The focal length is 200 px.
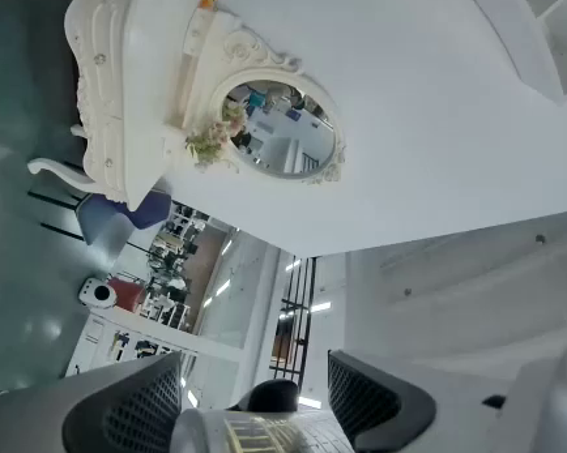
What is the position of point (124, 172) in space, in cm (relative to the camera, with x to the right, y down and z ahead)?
(-59.6, -23.1, 61.4)

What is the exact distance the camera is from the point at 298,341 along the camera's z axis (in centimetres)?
342.1

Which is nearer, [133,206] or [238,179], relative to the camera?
[133,206]

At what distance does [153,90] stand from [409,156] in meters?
1.10

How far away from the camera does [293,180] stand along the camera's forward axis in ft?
3.57

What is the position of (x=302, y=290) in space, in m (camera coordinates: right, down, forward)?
(0.430, 1.363, 4.098)

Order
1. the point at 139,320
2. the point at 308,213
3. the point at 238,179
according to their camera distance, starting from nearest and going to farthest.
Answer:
the point at 238,179 → the point at 308,213 → the point at 139,320

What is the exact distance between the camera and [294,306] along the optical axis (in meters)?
3.79

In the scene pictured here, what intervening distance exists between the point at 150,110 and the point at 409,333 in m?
5.25

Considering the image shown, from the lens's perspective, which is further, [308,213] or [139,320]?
[139,320]

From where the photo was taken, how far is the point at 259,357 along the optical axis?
2590mm

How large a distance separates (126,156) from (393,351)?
529.1 centimetres

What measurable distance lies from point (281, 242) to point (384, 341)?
4.08 metres

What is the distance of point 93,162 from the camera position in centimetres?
58.3

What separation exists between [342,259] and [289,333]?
8.616ft

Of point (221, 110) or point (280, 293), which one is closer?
point (221, 110)

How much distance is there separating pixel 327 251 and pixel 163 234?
5649 millimetres

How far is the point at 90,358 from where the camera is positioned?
1.80 m

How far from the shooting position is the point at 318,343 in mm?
4548

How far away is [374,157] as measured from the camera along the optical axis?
36.48 inches

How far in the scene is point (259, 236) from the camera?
65.10 inches

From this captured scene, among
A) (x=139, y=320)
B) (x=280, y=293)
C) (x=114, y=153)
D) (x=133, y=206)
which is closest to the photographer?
(x=114, y=153)

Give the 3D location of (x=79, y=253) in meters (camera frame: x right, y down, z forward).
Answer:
(-2.071, 0.199, 1.369)
